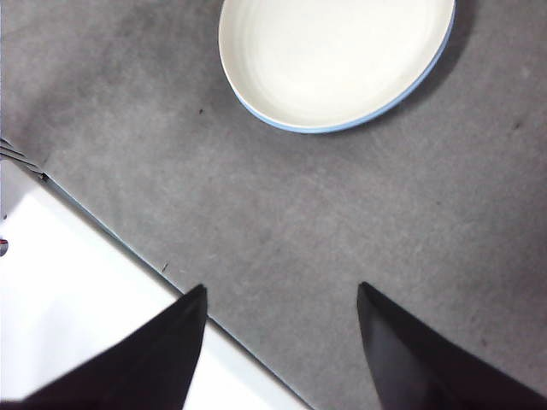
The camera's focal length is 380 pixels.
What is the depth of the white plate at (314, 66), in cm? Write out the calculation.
Actual size: about 18.6 cm
Edge pixels: (223, 66), (432, 66)
Apparent size = 432 - 223 = 209 px
Distance = focal length * actual size / apparent size = 380 * 18.6 / 209 = 33.8 cm
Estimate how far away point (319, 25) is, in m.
0.36
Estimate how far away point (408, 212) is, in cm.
29.5
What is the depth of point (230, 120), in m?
0.38
